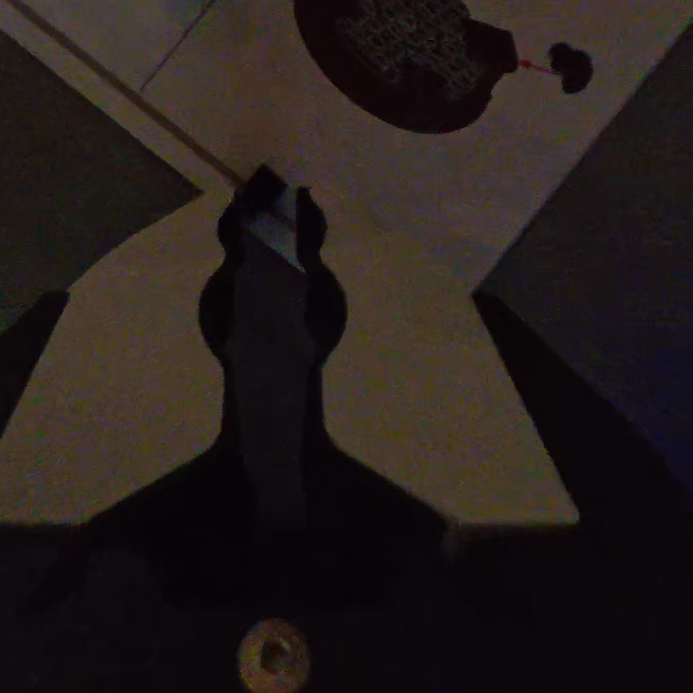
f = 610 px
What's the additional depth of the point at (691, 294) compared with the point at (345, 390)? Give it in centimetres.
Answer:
My estimate is 9.3 centimeters.
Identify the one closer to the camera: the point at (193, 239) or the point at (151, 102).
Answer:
Should be the point at (193, 239).
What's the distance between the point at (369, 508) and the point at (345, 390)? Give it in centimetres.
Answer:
Estimated: 1.5 centimeters.
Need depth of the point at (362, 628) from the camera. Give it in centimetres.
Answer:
I'd estimate 5.7 centimeters.
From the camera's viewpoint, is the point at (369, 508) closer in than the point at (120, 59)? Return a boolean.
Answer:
true
